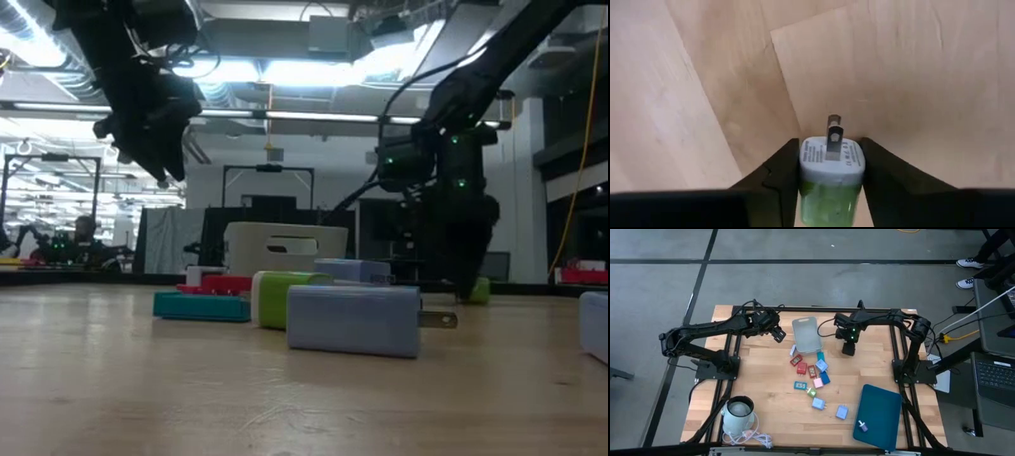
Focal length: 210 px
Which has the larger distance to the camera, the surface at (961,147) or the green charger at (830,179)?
the surface at (961,147)
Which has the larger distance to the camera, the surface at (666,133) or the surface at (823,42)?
the surface at (666,133)
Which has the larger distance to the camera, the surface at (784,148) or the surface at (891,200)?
the surface at (784,148)
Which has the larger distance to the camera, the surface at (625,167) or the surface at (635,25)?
the surface at (625,167)
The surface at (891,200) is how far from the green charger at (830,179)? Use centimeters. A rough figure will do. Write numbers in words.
two centimetres
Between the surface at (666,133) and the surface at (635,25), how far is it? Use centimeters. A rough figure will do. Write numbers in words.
seven centimetres
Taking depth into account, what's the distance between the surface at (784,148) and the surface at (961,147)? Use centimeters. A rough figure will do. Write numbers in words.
nine centimetres
